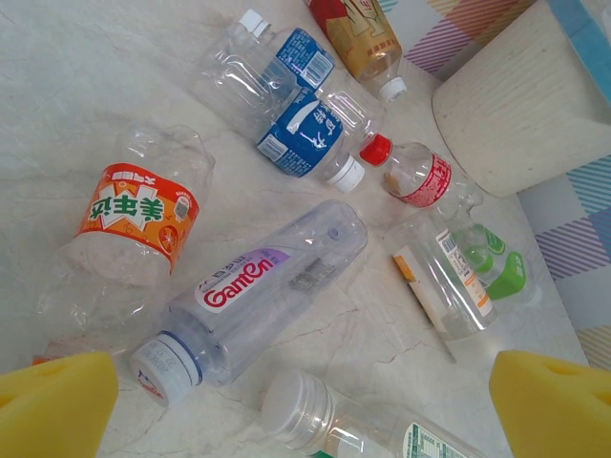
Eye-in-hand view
Suppose the white-capped bottle seen at <315, 410> leans over sideways onto the crushed orange-labelled bottle seen at <134, 215>. Which side of the white-capped bottle seen at <315, 410> should be propped, left or right, camera's view?
[A] left
[B] right
A
Taking x as the pixel column, increasing rightward, which object would argmin over x return: the crushed orange-labelled bottle seen at <134, 215> or the white-capped bottle seen at <315, 410>?
[A] the white-capped bottle
[B] the crushed orange-labelled bottle
B
